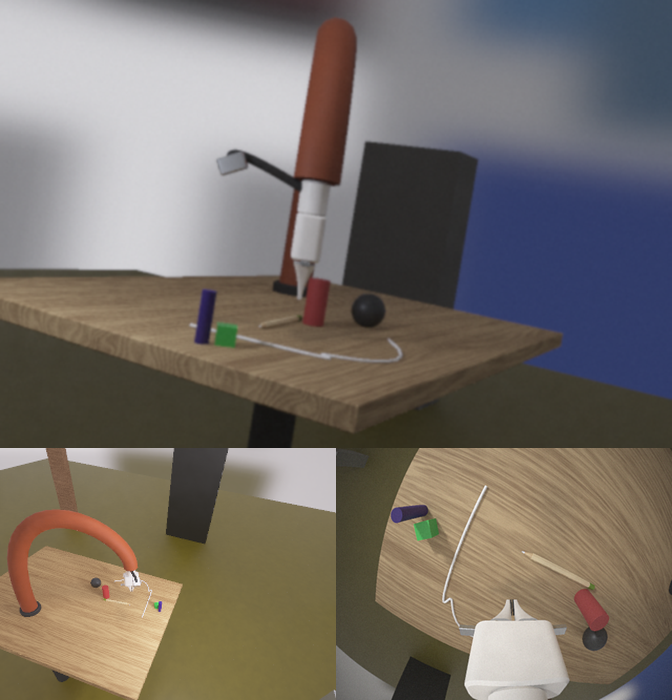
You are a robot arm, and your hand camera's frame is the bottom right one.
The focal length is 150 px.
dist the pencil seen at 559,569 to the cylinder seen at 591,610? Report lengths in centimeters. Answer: Estimated: 7.9 cm.
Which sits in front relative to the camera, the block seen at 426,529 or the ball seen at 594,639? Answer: The block is the nearer one.
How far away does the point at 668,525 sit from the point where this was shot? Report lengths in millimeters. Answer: Close to 181 mm.
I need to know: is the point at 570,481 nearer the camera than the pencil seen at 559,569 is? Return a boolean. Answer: true
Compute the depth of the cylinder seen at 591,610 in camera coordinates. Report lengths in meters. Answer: It's 0.198 m away.
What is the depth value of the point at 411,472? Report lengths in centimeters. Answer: Estimated at 16.4 cm.
